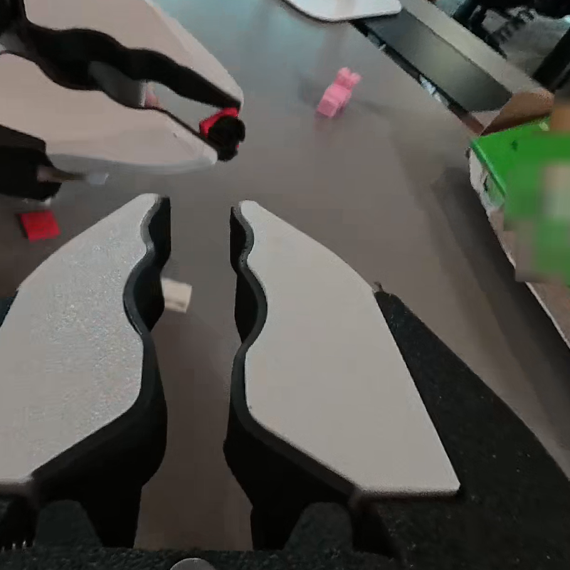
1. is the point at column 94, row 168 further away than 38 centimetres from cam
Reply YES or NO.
NO.
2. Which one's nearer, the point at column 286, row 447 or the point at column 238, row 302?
The point at column 286, row 447.
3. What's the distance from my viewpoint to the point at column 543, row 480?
7.3 centimetres.
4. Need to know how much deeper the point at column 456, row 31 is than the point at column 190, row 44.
45.5 centimetres.
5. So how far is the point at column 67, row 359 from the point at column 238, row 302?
3.8 centimetres.
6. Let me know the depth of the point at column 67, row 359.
7.6 centimetres.
